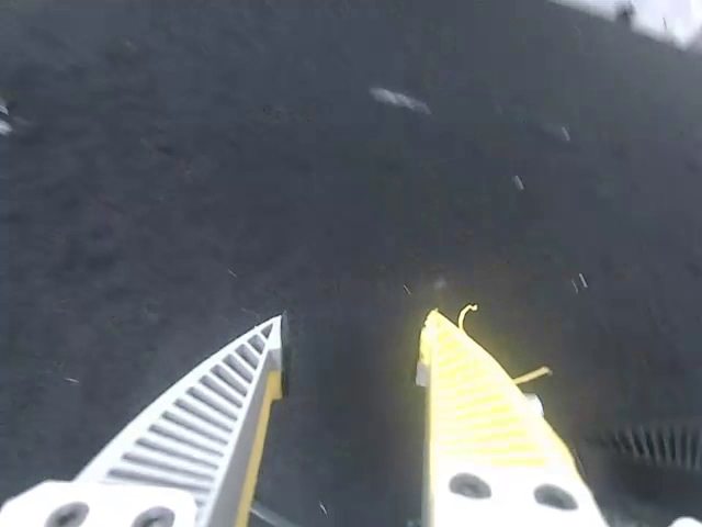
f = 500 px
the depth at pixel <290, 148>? 0.236 m
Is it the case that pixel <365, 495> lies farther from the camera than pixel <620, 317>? No
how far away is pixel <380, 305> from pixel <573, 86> 0.212 m
